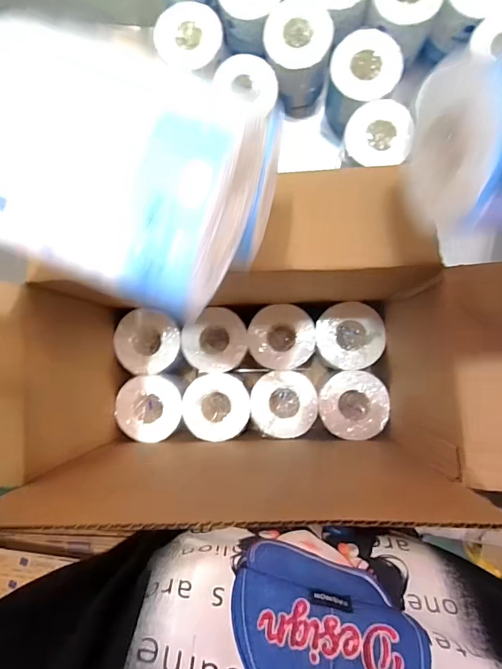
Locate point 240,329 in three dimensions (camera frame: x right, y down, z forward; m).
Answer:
(-0.015, -0.007, 0.592)

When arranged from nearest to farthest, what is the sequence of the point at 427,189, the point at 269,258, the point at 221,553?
the point at 221,553 → the point at 427,189 → the point at 269,258

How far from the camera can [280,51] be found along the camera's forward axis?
0.583 meters

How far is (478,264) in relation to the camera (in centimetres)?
35.1

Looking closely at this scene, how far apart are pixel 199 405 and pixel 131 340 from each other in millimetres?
140

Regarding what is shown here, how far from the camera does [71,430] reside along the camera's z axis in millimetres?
488

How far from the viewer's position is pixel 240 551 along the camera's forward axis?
224 millimetres

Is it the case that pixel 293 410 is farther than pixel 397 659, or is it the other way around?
pixel 293 410

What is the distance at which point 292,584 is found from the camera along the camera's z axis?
20.5 cm

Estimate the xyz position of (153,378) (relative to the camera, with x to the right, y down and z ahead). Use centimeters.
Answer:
(-14.6, 6.7, 59.7)

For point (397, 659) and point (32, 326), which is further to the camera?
point (32, 326)

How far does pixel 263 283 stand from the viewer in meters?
0.536

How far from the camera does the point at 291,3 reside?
580 mm

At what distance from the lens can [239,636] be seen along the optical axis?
0.182m

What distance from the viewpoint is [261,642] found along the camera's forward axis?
0.599ft

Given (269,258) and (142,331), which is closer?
(269,258)

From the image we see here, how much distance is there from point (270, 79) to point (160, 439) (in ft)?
1.819

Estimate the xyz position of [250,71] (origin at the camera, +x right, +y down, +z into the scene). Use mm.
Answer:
(-1, -386, 582)

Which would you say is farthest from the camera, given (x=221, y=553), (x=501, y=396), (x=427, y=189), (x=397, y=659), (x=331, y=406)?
(x=331, y=406)

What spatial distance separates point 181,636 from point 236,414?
408 millimetres

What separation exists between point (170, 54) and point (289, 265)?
0.442 m

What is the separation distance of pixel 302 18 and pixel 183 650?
72.3 centimetres

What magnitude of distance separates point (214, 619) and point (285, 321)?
43.6 cm
